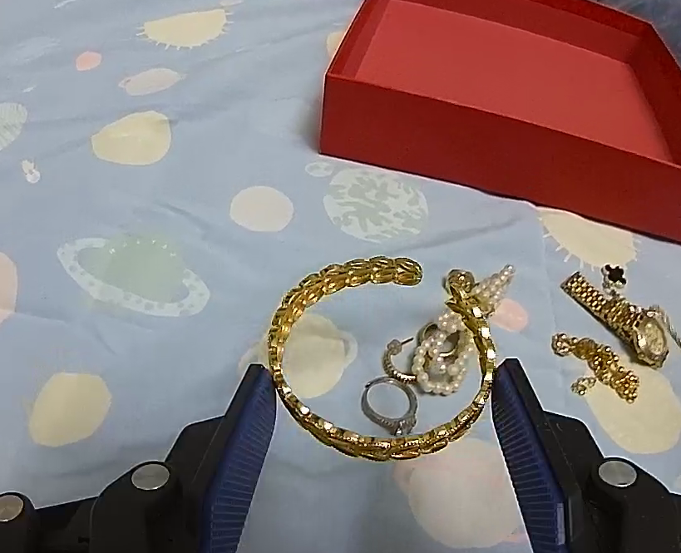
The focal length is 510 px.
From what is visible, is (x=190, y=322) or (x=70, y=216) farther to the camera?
(x=70, y=216)

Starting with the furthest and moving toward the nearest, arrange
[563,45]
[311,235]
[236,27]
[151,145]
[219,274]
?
[563,45] > [236,27] > [151,145] > [311,235] > [219,274]

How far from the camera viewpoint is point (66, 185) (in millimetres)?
232

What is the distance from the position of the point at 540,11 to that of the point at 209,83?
295 millimetres

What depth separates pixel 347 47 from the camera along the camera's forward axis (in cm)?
26.6

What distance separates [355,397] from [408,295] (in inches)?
2.10

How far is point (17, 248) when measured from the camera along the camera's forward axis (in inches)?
8.10

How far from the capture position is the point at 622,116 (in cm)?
33.5

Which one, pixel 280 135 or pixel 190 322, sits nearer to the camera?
pixel 190 322

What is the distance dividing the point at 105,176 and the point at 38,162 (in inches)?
1.78

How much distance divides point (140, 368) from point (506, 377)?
5.23 inches

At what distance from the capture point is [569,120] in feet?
1.050

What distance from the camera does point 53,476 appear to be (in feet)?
0.487

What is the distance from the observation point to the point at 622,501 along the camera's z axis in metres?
0.064

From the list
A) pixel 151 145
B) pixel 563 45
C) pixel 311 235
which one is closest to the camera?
pixel 311 235

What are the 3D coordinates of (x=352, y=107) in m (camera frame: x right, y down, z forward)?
(0.005, -0.082, 0.241)

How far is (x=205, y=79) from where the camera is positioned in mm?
300

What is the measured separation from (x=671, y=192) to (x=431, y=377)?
0.170 m

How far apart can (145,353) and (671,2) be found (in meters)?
1.008

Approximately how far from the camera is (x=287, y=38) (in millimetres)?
342

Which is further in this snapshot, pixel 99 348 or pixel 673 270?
pixel 673 270

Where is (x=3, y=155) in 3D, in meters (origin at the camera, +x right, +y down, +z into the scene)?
(-0.192, -0.065, 0.241)

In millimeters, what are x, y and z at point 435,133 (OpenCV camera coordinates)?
(46, -71, 246)
